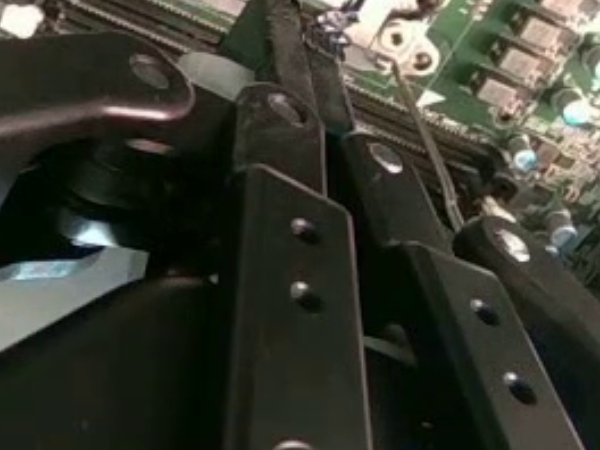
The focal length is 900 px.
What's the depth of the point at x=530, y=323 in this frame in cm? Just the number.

11.2

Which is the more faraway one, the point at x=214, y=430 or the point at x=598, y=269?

point at x=598, y=269

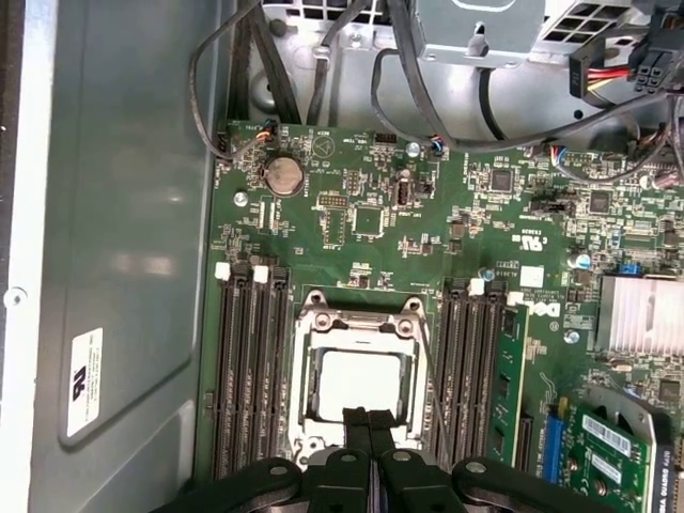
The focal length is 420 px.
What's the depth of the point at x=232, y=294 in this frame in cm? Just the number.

23.5

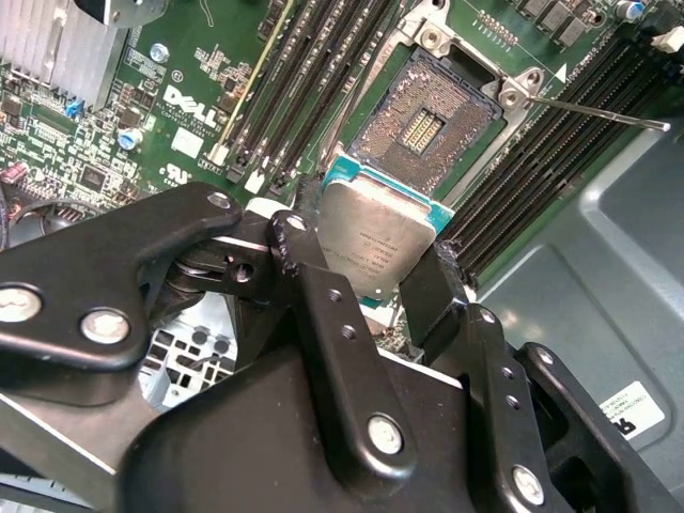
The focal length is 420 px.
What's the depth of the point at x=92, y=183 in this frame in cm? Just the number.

22.4

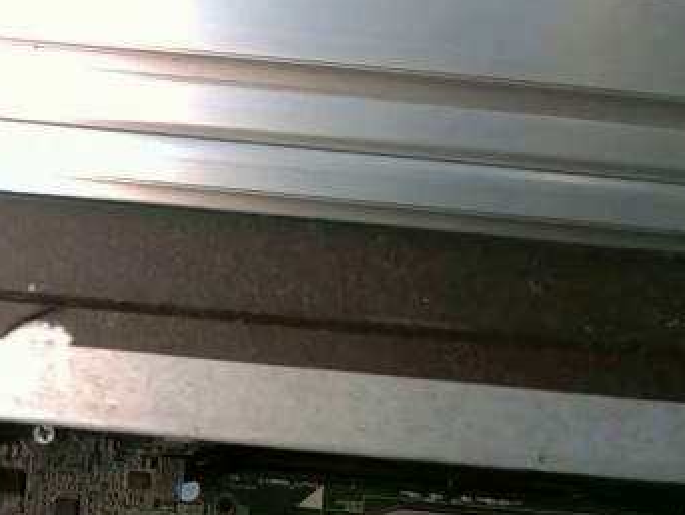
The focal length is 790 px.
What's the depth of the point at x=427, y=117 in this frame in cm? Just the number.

24.1

